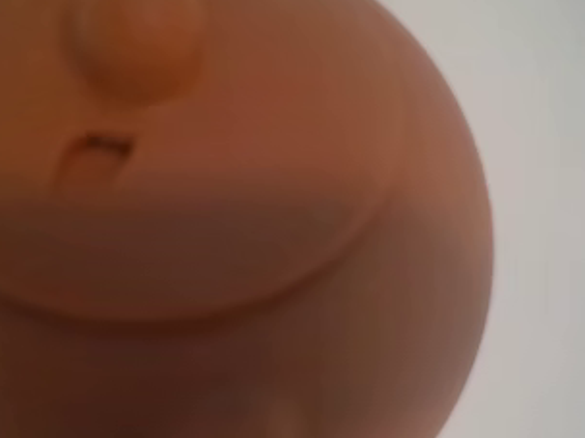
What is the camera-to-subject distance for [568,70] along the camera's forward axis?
1.289 feet

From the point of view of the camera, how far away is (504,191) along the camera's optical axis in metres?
0.369

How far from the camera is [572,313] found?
1.317 feet

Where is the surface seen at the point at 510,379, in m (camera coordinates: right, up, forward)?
(0.069, -0.051, 0.377)

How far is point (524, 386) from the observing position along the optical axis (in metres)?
0.383

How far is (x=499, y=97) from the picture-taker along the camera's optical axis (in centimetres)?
36.5

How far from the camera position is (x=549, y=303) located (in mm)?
391

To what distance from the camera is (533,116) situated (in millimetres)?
380

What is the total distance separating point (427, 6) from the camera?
0.338 m

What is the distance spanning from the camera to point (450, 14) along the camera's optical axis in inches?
13.60
